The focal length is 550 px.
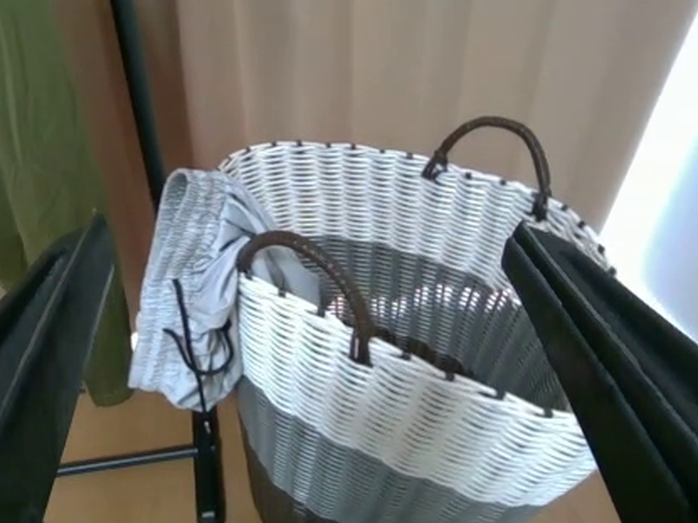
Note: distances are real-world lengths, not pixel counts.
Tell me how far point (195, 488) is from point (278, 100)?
58.2cm

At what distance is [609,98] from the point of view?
928mm

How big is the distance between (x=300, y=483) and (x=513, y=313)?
325 millimetres

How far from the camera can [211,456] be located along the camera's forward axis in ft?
2.532

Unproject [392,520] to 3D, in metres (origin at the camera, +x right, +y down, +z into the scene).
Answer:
(0.043, 0.259, 0.550)

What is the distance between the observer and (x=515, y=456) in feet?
1.411

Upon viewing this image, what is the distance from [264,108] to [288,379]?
1.506 ft

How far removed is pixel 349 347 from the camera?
43.7 centimetres

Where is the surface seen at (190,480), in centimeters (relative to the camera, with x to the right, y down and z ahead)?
(-23.2, 32.2, 77.0)

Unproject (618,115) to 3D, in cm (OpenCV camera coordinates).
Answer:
(43.6, -24.0, 95.4)

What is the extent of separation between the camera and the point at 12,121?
0.406 meters

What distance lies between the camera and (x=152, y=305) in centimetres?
48.2

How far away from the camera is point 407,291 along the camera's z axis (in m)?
0.806

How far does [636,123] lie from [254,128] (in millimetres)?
634

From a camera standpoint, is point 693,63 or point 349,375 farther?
point 693,63

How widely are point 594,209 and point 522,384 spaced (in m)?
0.531

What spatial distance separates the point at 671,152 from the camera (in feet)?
3.104

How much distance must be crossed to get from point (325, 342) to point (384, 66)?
1.751 ft

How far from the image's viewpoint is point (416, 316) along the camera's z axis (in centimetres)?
81.9

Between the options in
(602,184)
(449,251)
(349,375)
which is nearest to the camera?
(349,375)

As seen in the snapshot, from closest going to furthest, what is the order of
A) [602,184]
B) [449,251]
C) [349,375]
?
1. [349,375]
2. [449,251]
3. [602,184]

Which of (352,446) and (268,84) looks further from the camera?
(268,84)

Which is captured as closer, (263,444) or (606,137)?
(263,444)
